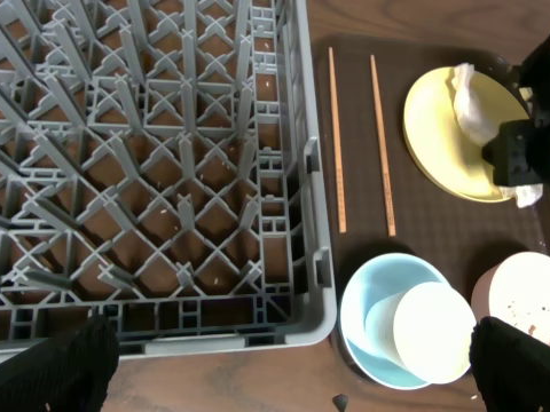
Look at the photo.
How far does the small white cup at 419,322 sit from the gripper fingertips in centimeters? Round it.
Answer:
23
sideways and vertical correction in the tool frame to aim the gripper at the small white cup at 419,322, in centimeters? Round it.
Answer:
right 10; down 14
